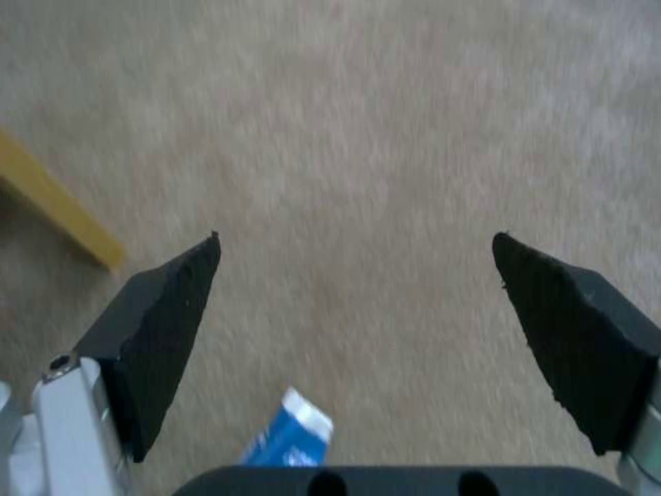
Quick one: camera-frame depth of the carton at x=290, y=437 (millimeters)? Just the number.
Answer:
349
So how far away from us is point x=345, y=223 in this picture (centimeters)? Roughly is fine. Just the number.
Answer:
49
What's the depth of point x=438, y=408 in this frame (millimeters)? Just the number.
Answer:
393
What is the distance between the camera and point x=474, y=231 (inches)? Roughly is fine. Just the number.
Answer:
18
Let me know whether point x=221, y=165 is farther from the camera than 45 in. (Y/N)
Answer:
N
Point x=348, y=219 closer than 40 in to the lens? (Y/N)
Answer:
Y
